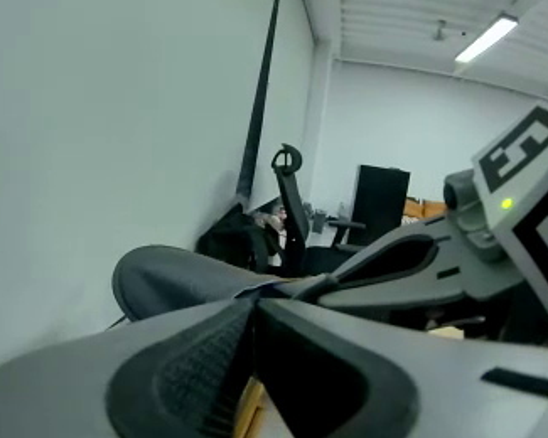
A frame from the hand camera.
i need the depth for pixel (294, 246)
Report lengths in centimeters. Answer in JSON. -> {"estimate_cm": 141.6}
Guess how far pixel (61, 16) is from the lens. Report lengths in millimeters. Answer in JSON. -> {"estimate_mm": 284}
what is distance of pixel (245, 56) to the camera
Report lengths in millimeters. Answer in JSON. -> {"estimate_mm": 1162}
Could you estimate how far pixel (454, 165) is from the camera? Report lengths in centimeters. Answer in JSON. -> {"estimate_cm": 370.9}
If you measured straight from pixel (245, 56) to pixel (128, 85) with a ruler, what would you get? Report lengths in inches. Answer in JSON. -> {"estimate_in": 33.7}
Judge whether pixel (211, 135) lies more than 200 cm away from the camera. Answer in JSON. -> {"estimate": false}
